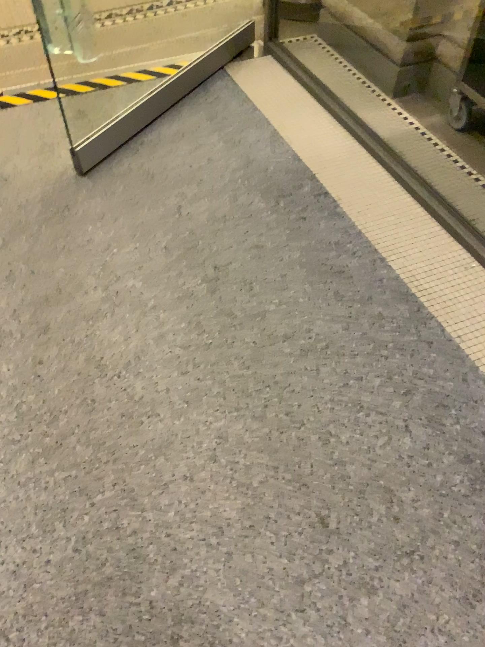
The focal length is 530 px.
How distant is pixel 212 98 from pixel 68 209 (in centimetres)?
93

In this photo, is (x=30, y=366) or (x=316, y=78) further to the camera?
(x=316, y=78)

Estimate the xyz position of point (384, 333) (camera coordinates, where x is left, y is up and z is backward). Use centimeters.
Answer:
(-41, -5, -155)

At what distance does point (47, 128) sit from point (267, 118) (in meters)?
0.94

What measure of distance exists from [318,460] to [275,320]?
17.6 inches

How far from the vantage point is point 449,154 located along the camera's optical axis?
2191mm

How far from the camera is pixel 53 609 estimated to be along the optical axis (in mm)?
1099

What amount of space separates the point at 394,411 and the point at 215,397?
47 cm

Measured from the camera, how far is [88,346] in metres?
1.52

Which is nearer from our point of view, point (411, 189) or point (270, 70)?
point (411, 189)

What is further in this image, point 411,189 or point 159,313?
point 411,189

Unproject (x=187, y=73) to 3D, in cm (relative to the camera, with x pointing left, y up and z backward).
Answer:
(25, 112, -245)

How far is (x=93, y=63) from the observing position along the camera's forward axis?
105 inches

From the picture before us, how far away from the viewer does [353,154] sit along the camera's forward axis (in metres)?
2.15

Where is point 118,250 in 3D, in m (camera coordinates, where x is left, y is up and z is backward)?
(0.41, 0.22, -1.78)

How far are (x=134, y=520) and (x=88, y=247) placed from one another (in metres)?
0.94

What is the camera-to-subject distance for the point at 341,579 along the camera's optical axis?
1137 millimetres

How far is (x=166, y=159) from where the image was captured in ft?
6.95

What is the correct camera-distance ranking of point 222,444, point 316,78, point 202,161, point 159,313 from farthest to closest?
point 316,78, point 202,161, point 159,313, point 222,444

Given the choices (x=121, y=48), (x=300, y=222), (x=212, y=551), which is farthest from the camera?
(x=121, y=48)

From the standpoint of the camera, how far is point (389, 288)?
1.67 metres

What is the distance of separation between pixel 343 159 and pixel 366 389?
42.2 inches

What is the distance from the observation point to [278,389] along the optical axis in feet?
4.71
